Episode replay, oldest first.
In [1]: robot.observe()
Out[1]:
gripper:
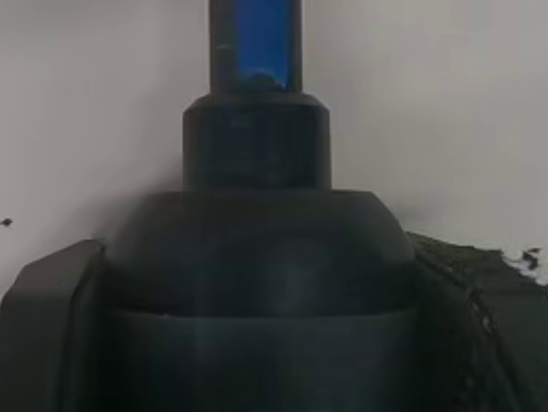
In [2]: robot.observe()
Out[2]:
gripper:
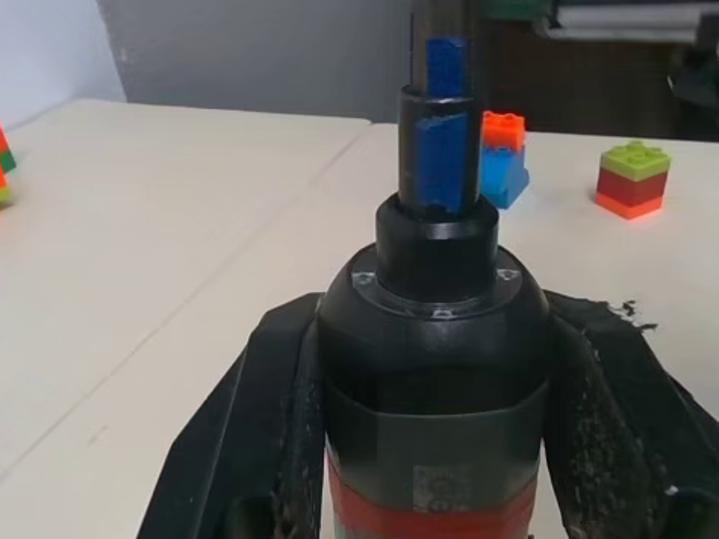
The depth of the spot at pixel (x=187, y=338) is 12 in.
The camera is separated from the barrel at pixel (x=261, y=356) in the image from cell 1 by 3 in.
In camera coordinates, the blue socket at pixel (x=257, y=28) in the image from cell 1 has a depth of 4 in.
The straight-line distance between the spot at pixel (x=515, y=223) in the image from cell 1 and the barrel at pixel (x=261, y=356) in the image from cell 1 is 2 in.
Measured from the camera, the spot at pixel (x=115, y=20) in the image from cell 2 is 30 in away.
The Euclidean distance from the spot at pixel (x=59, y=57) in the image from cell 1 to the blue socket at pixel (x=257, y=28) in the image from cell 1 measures 1 in.
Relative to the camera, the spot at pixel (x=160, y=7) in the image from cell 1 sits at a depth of 4 in.
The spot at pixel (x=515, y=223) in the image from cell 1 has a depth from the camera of 4 in.
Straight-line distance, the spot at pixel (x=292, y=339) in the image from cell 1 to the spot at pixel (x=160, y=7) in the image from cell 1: 2 in.
